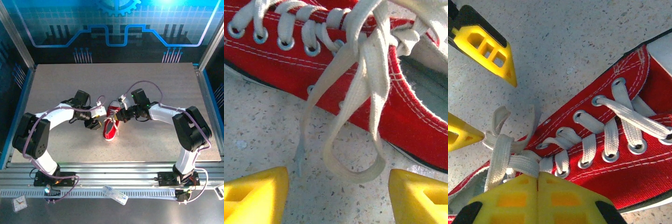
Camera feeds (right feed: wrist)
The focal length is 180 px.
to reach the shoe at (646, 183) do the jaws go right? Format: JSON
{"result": true}
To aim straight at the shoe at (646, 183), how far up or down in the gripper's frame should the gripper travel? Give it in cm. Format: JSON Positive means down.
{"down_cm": 0.7}
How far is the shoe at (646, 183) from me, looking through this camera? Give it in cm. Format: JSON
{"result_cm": 10.0}
